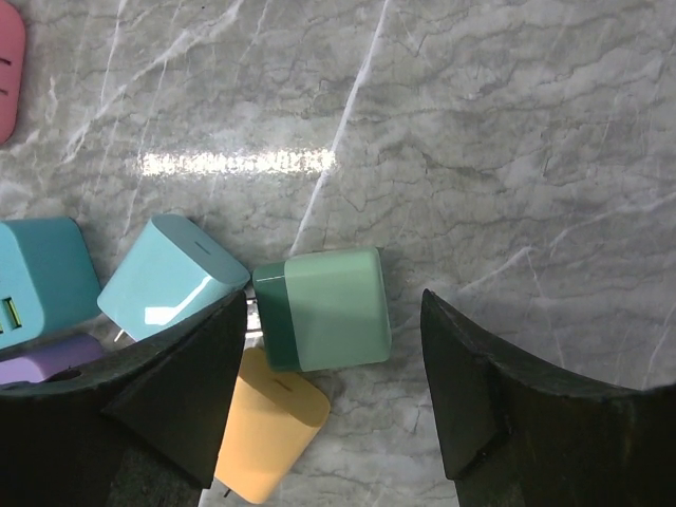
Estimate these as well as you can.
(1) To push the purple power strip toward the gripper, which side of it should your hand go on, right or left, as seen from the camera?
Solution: left
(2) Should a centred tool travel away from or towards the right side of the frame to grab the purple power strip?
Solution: away from
